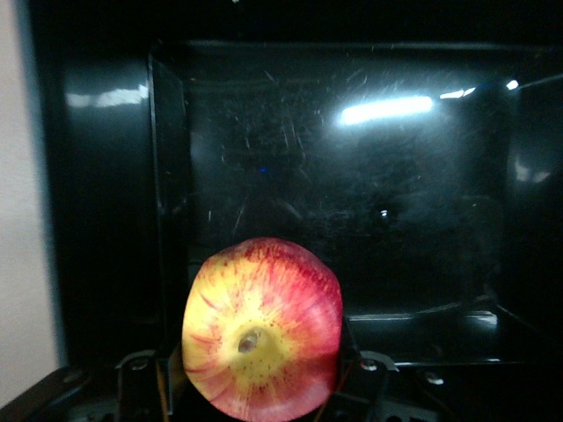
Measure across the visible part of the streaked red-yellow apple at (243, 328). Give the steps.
Actual size ≈ 5.9 cm
Edge pixels: (183, 324), (340, 335)
Apparent size = sqrt((340 - 183)^2 + (335 - 324)^2) = 157 px
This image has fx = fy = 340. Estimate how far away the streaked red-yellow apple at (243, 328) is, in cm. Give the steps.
Distance = focal length * actual size / apparent size = 340 * 5.9 / 157 = 12.8 cm
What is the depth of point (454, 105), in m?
0.218
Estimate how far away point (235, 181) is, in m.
0.224
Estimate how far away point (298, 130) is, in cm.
21.9
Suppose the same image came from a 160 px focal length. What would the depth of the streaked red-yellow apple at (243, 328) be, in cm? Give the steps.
Distance = focal length * actual size / apparent size = 160 * 5.9 / 157 = 6.0 cm
